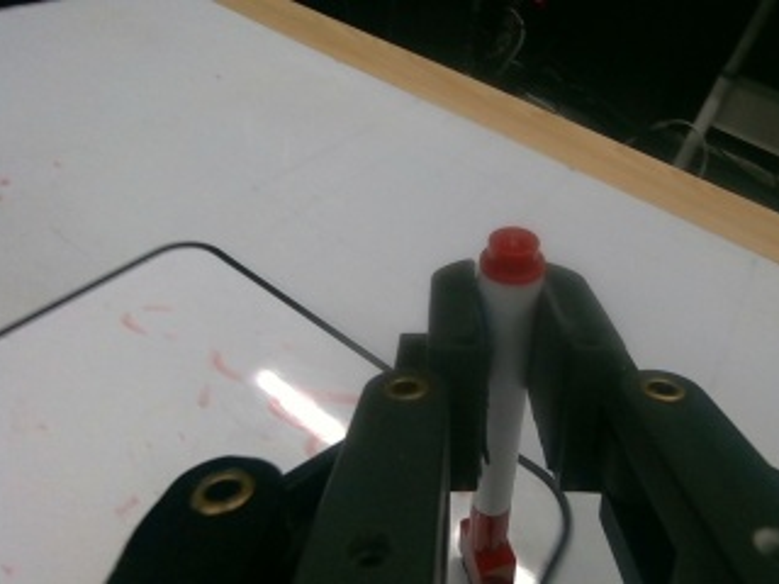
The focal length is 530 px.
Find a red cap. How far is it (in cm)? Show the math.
Pixel: (512, 259)
Edge pixels: (512, 227), (512, 283)
Size in pixels = 283 - 227 = 56 px
True size ≈ 1.0 cm
Depth = focal length * true size / size in pixels = 530 * 1.0 / 56 = 9.5 cm
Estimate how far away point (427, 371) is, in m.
0.075
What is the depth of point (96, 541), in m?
0.150
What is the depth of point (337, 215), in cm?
27.3
